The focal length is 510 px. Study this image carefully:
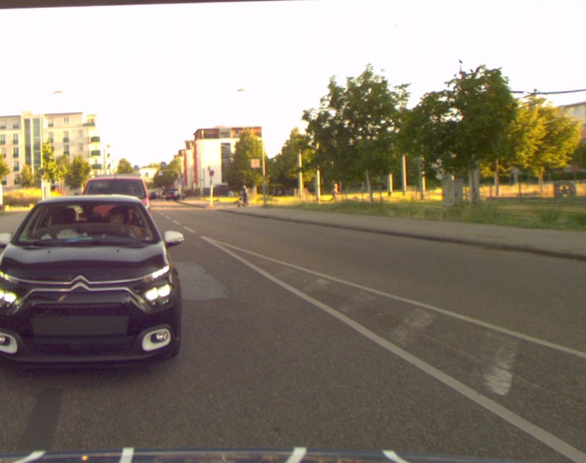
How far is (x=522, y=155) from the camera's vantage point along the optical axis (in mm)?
51378

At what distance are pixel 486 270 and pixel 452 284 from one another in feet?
6.41

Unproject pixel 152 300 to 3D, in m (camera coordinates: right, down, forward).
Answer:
(-1.13, 0.56, 3.99)

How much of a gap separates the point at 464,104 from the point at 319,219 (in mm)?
7102

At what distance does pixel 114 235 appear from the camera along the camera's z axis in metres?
5.39

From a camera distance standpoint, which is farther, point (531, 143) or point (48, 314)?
point (531, 143)

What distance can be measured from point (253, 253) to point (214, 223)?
413 inches

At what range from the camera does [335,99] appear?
30009mm

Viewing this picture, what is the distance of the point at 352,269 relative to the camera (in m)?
11.0

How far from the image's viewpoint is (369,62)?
28453mm

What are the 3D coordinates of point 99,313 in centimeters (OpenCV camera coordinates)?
(-142, 62, 358)

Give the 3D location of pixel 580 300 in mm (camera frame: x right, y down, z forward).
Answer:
(3711, 912, 8825)

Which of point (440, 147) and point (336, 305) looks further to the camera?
point (440, 147)

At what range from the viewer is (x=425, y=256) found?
518 inches

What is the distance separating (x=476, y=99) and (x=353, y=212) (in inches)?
272

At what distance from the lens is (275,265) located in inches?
431

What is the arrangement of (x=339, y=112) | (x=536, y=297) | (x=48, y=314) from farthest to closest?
(x=339, y=112), (x=536, y=297), (x=48, y=314)

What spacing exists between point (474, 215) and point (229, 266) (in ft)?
48.3

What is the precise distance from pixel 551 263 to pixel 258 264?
598 centimetres

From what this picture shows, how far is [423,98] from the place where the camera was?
22.4m

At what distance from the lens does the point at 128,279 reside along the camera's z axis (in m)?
4.00

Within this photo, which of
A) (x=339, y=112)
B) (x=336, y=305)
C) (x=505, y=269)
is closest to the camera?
(x=336, y=305)

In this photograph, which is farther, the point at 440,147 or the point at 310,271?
the point at 440,147
